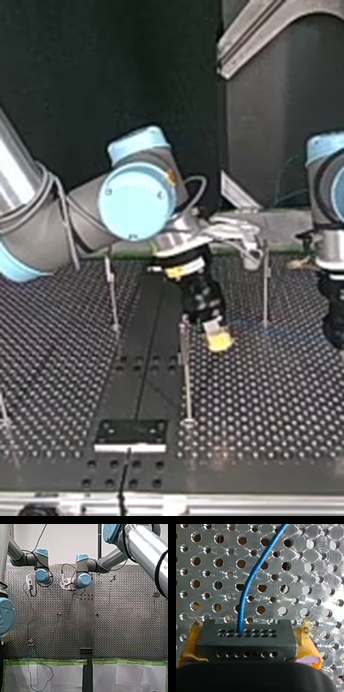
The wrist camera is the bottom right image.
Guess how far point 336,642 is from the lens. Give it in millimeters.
Around 247mm.
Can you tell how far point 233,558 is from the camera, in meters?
Around 0.234m.
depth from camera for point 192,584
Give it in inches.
Around 9.3in.
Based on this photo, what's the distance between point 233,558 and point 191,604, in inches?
Around 2.2in.
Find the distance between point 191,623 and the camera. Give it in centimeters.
Around 24.0cm.
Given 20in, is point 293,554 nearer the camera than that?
Yep.
